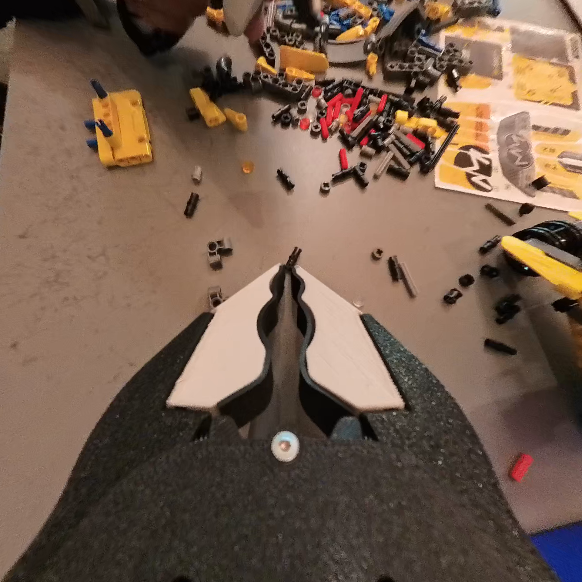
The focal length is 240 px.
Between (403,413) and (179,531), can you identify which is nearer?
(179,531)

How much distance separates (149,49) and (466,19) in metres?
0.28

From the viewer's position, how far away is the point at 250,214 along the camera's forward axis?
16.6 centimetres

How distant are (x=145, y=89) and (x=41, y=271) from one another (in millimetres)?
152

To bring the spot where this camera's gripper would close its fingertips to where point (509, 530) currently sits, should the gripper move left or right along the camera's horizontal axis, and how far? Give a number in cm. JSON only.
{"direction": "right", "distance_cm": 3.9}

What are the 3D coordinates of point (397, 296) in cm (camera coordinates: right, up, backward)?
(6.9, -0.4, -15.7)

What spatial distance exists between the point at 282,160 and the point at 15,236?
0.590ft

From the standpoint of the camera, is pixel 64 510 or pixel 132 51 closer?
pixel 64 510

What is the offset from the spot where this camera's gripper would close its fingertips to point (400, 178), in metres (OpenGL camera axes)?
(0.080, 0.068, -0.027)

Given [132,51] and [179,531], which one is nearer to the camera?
[179,531]

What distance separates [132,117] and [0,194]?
0.10 metres

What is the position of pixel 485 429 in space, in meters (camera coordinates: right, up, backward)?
(0.112, -0.080, -0.141)

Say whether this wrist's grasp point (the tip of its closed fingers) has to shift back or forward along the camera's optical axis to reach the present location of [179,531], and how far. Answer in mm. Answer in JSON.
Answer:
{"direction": "back", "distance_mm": 112}

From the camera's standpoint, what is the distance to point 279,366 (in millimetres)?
144

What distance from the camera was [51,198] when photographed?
0.16 m

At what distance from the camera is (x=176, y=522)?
0.137 ft

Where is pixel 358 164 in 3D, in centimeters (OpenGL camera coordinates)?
(4.8, 9.0, -17.4)

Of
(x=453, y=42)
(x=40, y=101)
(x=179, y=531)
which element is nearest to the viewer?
(x=179, y=531)

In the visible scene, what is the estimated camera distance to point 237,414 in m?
0.07

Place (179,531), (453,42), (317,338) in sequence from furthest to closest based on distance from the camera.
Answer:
(453,42) > (317,338) > (179,531)

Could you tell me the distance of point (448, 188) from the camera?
178 millimetres

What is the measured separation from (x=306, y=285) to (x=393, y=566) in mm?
89

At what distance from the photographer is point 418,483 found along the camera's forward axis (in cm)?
4.7

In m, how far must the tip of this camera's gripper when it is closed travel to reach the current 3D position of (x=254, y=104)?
0.14

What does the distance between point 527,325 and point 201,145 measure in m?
0.25

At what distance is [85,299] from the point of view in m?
0.15

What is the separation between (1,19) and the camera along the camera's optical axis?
0.20 meters
